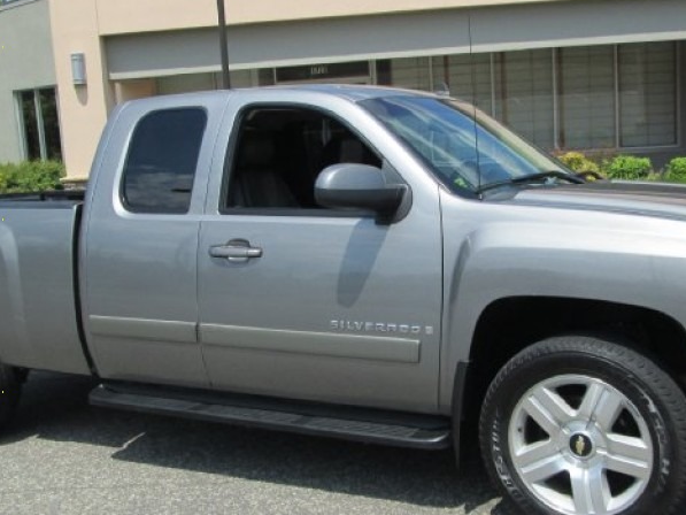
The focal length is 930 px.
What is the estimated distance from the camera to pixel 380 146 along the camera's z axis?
4.18m

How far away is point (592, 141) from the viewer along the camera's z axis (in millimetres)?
18685

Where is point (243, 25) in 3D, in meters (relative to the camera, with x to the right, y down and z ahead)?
(-1.83, -4.23, 17.09)

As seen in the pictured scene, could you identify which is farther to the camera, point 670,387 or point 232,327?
point 232,327

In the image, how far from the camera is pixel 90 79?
1739 cm

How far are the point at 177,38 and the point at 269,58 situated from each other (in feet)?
5.84

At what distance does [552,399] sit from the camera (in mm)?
3723

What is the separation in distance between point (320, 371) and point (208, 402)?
0.69 meters

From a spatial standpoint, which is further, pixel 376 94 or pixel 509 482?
pixel 376 94

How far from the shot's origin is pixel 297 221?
428 centimetres

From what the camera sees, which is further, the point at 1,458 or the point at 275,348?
the point at 1,458

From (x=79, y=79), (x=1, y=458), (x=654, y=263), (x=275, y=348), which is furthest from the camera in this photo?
(x=79, y=79)

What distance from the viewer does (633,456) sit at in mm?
3596

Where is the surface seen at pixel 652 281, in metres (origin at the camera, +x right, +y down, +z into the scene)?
(1.15, 0.09, 3.48)

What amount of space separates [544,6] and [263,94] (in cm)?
1315

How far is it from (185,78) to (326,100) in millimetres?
15760

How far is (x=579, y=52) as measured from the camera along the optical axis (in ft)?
60.3

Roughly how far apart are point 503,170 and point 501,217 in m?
0.73

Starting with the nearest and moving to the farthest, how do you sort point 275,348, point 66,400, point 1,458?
point 275,348 < point 1,458 < point 66,400

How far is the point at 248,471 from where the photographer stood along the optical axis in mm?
4726

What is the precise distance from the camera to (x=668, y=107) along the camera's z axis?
18.6m

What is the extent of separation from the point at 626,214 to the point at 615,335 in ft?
1.62

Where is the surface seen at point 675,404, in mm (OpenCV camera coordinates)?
(1245, 549, 3492)
